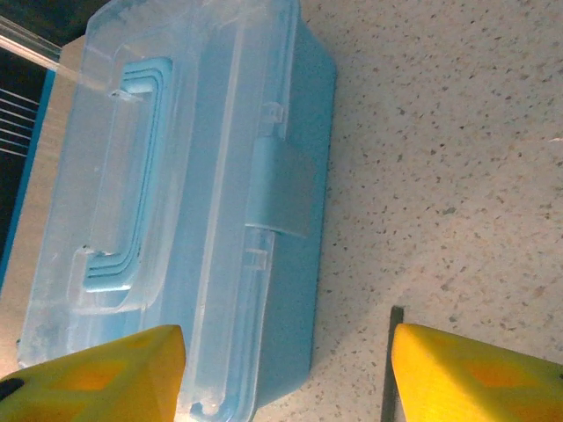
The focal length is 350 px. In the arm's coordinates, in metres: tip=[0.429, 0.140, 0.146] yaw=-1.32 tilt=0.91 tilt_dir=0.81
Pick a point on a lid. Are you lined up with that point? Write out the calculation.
Lid: pixel (151, 242)
Going straight down, the gripper lands at: (417, 325)
Offset right in the picture ≈ -0.090 m
Offset up in the picture ≈ 0.042 m
Picture right, in the arm's axes = (cos(yaw), sin(yaw)) = (cos(-1.32), sin(-1.32)) = (0.248, -0.969)
Picture up, in the arm's axes = (-sin(yaw), cos(yaw)) = (0.969, 0.248)
Move = offset right * picture right + offset up * picture up = -0.090 * (0.248, -0.969) + 0.042 * (0.969, 0.248) = (0.018, 0.098) m
Goal = tip + move = (0.429, 0.140) + (0.018, 0.098) = (0.447, 0.238) m
Length of the move = sqrt(0.018^2 + 0.098^2) = 0.100 m
Lined up (within 0.02 m)? 0.100 >= 0.02, so no
